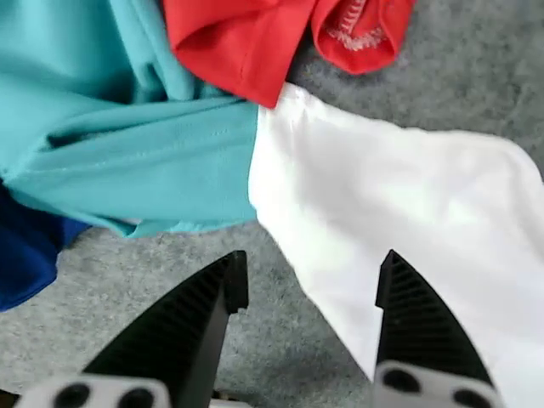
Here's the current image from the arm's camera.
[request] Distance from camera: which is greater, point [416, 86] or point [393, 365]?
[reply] point [416, 86]
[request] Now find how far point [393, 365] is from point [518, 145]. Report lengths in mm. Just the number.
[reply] 151
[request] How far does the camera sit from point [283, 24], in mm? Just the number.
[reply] 141
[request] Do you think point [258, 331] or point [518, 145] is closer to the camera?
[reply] point [518, 145]
